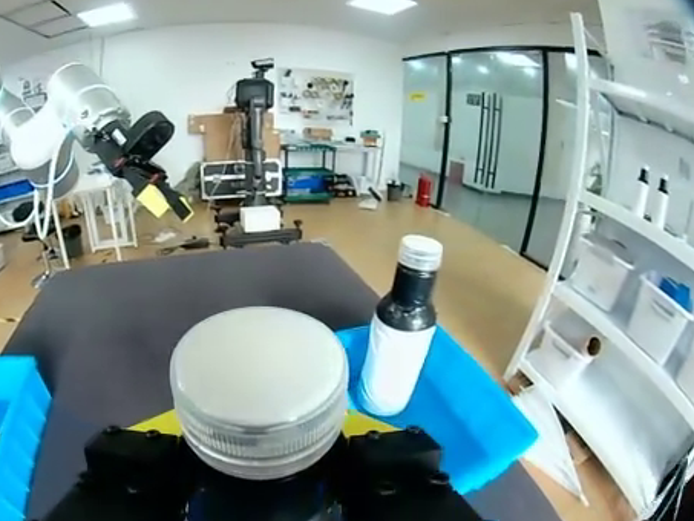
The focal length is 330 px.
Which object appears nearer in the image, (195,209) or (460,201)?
(195,209)

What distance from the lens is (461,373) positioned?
0.35 meters

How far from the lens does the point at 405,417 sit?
0.34 meters

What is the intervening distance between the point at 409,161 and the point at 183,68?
11.412 feet

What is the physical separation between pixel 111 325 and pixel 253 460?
1.654 feet

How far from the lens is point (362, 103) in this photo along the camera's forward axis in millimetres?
4430

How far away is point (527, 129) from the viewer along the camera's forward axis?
9.565ft

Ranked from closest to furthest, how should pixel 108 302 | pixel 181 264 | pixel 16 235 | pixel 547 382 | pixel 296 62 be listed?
1. pixel 108 302
2. pixel 181 264
3. pixel 547 382
4. pixel 16 235
5. pixel 296 62

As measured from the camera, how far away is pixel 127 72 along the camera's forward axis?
2871mm

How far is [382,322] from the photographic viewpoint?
0.995ft

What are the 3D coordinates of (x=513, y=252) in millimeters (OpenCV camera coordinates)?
(1896, -131, 3310)

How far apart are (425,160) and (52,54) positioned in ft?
17.75

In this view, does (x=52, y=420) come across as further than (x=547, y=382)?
No

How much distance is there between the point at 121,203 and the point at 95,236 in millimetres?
393

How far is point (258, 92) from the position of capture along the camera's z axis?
219.2cm

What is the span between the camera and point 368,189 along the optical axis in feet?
14.43

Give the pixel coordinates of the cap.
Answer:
(261, 388)

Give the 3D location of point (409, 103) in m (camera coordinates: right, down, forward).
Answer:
(1.063, -2.406, 4.542)
